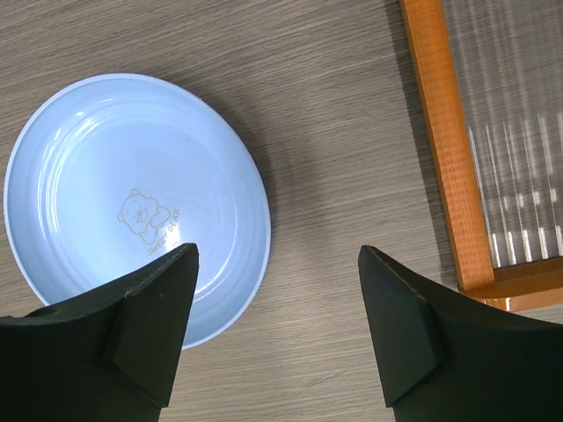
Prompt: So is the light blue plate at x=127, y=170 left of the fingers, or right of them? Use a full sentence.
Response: Measured against the claw, the light blue plate at x=127, y=170 lies left.

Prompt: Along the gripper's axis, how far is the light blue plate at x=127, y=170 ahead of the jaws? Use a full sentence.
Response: The forward offset of the light blue plate at x=127, y=170 from the gripper's fingertips along the gripper's pointing direction is 4.0 in.

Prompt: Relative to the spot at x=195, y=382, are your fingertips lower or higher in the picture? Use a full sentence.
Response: The fingertips are higher in the picture.

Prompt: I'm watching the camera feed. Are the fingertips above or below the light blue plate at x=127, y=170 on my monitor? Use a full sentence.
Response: The fingertips appear below the light blue plate at x=127, y=170 in the frame.

